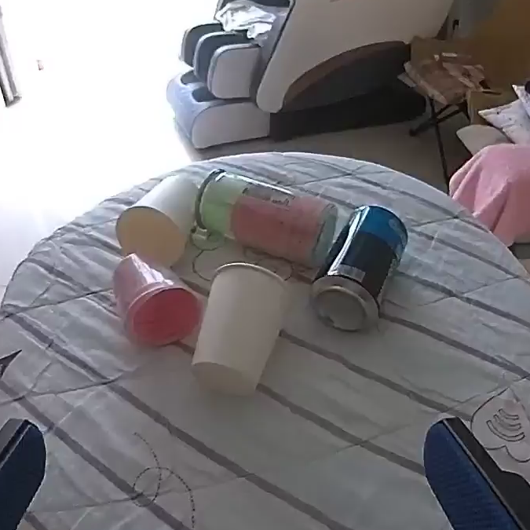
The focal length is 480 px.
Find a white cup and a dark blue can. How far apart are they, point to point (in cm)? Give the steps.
White cup: pixel (243, 312), depth ≈ 36.7 cm
Dark blue can: pixel (349, 291), depth ≈ 38.3 cm
Offset across the image ≈ 8.7 cm
Depth offset = 38.3 - 36.7 = 1.6 cm
Distance = sqrt(offset across the image^2 + depth offset^2) = sqrt(8.7^2 + 1.6^2) = 8.8 cm
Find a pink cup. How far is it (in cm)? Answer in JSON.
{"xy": [161, 309], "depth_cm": 39.4}
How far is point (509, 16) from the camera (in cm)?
154.4
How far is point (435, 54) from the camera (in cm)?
171.8
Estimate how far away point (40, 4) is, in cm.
248.1
